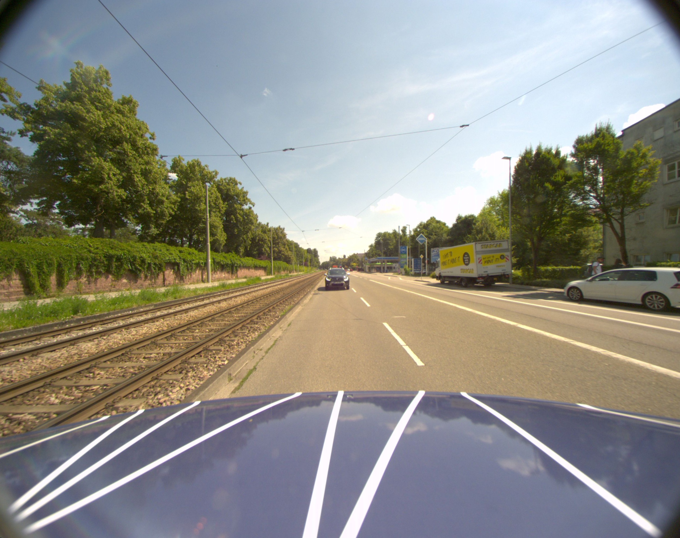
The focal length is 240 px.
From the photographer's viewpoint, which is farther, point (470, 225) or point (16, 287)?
point (470, 225)

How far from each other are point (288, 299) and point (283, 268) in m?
53.2

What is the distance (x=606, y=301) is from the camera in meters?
9.30

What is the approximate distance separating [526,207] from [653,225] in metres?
7.14

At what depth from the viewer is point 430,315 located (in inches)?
328

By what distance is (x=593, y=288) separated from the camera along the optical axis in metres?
9.75

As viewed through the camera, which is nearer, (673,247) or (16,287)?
(16,287)

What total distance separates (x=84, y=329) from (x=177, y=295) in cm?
632

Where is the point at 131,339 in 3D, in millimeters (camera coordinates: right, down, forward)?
(-5338, 1716, 6061)

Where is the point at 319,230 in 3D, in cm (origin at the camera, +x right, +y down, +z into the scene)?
(-237, -441, 2565)

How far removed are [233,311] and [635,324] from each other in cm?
1304

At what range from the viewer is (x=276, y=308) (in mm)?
10350

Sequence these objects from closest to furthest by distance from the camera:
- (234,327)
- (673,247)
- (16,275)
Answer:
(234,327) → (16,275) → (673,247)

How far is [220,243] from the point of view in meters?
29.1

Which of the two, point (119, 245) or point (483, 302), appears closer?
point (483, 302)

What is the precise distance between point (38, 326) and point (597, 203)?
2447 cm

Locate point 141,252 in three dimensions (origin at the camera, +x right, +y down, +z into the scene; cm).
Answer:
(-1414, -137, 1692)

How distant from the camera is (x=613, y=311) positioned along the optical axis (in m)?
8.80

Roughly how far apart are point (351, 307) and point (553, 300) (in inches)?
401

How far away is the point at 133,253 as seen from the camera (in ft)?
52.1

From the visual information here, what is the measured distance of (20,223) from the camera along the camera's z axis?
4013 centimetres

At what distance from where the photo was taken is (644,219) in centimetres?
1612

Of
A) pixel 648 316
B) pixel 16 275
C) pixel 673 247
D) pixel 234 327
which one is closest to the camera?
pixel 234 327
